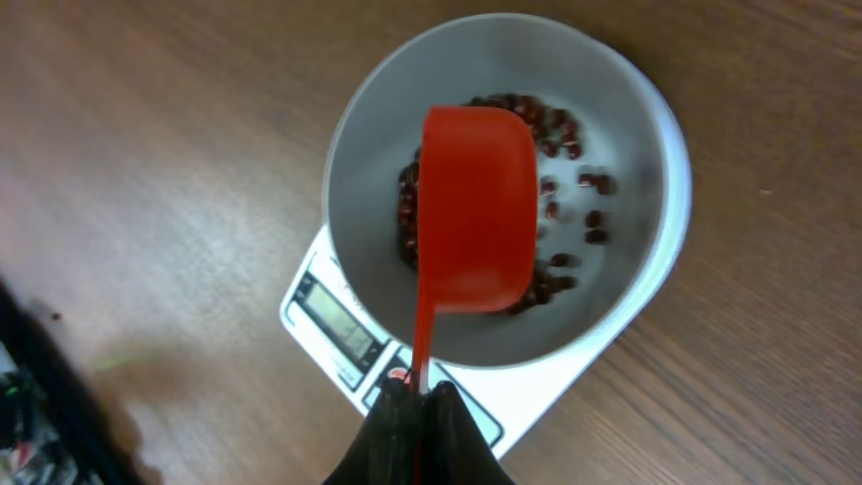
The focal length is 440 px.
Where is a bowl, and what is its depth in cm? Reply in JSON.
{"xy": [499, 53], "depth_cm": 16.1}
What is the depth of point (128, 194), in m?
0.367
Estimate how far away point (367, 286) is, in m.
0.172
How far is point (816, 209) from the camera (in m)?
0.177
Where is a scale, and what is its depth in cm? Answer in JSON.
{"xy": [360, 356], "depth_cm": 24.8}
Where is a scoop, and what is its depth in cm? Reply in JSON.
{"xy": [477, 155], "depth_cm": 9.8}
